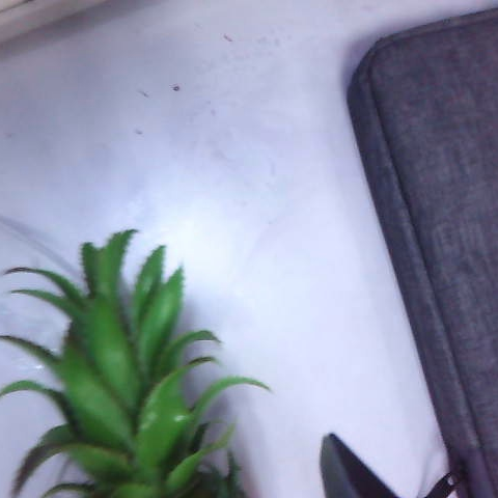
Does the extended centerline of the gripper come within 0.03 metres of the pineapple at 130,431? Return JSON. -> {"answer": false}
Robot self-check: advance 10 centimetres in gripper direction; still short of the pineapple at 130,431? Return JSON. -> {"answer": false}
